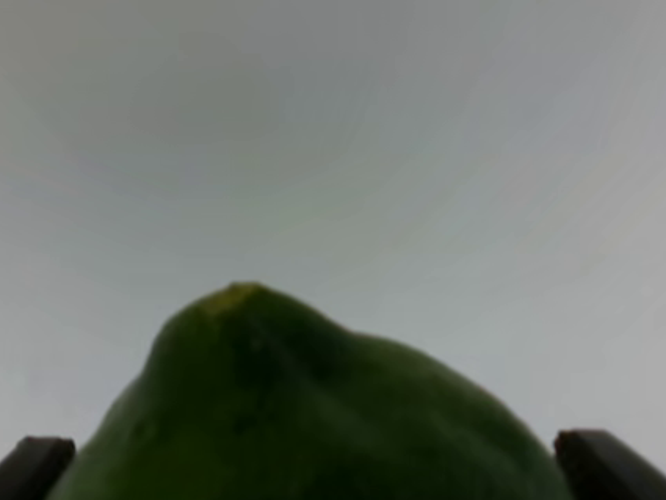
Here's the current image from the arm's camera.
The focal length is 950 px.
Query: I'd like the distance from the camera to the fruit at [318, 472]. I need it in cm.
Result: 7.6 cm from the camera.
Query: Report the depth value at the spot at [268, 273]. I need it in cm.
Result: Around 18.5 cm.
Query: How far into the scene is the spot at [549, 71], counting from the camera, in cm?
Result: It's about 17.7 cm away.
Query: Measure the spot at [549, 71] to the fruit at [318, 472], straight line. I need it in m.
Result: It's about 0.120 m.
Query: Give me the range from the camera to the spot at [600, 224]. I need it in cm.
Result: I'd estimate 18.7 cm.
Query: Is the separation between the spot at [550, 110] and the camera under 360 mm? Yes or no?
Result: yes
